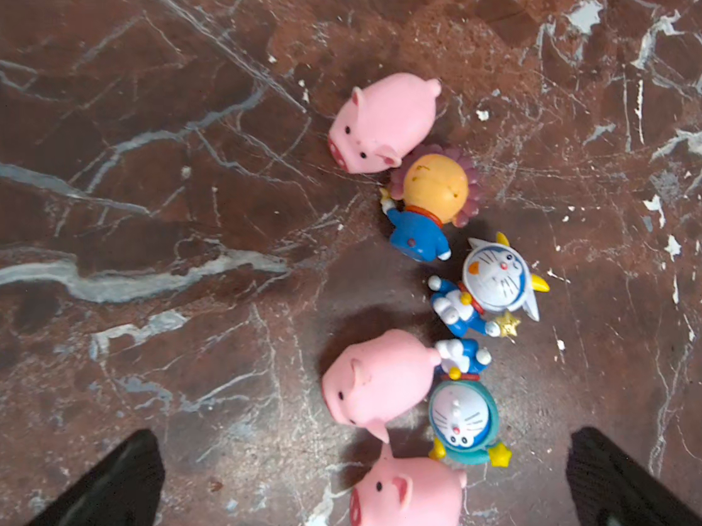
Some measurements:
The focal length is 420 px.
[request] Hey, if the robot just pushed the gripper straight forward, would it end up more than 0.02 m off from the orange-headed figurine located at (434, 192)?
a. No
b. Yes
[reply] b
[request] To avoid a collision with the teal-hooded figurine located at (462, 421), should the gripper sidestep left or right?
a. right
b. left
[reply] b
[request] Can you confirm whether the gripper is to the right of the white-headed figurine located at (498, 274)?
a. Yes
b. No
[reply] b
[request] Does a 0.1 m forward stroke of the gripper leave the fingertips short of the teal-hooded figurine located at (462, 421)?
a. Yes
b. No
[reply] b
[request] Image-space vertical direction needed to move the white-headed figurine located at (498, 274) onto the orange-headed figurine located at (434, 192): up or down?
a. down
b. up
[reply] b
